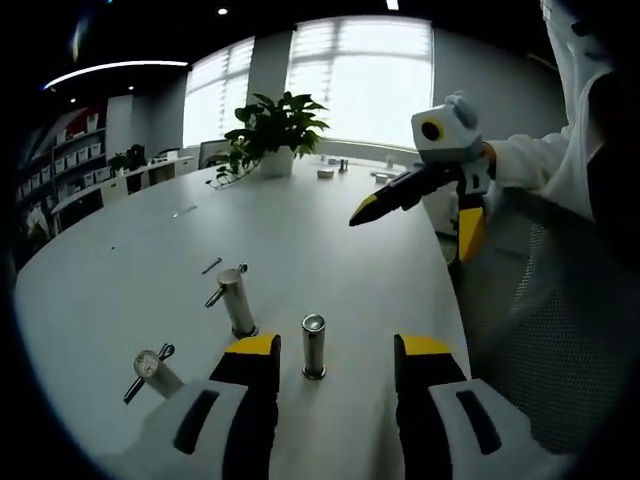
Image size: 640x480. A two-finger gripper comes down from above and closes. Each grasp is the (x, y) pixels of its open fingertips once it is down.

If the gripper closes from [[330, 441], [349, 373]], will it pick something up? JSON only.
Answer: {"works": false, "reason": "misses"}

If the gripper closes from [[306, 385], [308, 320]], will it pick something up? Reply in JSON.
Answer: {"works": true}

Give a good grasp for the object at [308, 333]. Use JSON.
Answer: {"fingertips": [[291, 332], [338, 368]]}

